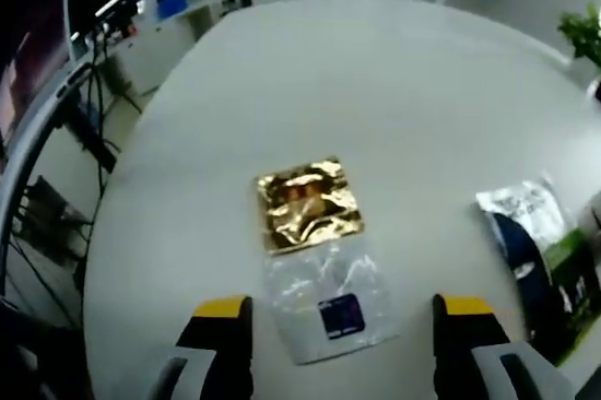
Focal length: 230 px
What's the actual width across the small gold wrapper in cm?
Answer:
about 6.2 cm
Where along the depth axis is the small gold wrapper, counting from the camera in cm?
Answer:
about 15.5 cm
